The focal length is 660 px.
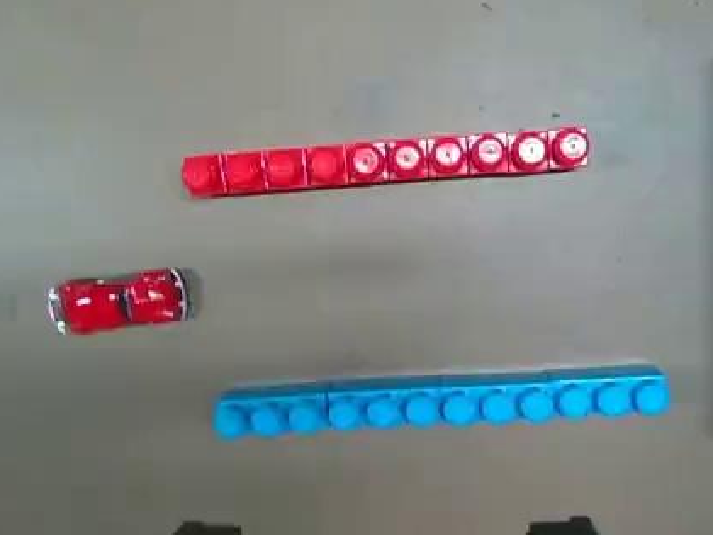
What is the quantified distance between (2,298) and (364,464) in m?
0.349

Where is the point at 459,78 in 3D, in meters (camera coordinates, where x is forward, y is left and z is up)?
(0.541, -0.084, 0.152)

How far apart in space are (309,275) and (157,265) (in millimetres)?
132

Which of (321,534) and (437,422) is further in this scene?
(321,534)

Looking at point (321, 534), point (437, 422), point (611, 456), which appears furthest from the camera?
point (321, 534)

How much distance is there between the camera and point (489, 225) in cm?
55.1

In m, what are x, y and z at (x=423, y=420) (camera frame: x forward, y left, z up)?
(0.521, -0.055, -0.124)

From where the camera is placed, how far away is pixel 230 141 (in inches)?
22.37

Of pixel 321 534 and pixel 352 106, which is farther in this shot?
pixel 321 534

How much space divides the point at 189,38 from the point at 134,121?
0.081 meters

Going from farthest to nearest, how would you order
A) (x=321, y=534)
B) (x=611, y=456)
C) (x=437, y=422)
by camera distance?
(x=321, y=534) > (x=611, y=456) > (x=437, y=422)

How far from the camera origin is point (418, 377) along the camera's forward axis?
566 millimetres

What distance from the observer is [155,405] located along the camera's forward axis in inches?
23.72

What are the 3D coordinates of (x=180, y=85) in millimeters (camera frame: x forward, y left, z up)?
(568, 141, 146)

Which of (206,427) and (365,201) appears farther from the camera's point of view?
(206,427)

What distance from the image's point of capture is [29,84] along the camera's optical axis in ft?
1.911

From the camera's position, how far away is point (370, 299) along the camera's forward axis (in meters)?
0.569

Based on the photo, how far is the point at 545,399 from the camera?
0.512 m

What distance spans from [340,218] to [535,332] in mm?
194

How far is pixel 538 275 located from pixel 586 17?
21.0cm

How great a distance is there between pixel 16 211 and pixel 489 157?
1.319 feet

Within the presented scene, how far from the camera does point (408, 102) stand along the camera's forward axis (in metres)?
0.548

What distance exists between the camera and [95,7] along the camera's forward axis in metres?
0.569
